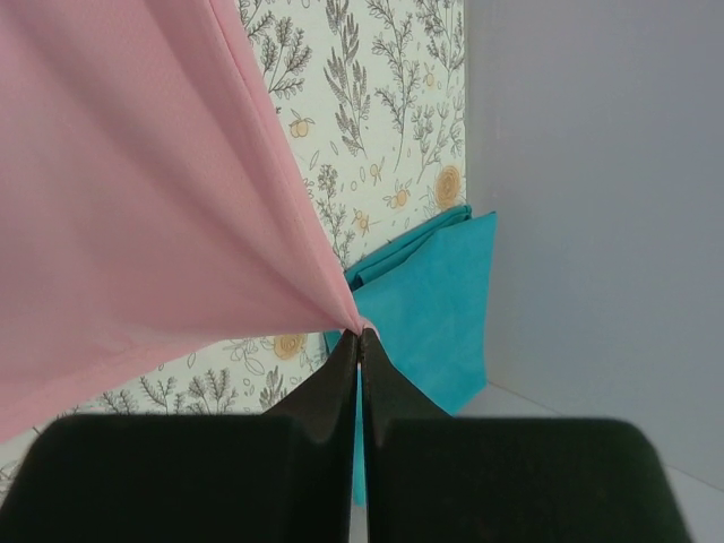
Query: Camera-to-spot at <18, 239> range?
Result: 18.2 centimetres.
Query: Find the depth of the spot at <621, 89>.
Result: 33.0 centimetres.
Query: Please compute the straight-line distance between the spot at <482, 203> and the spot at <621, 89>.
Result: 15.3 centimetres.
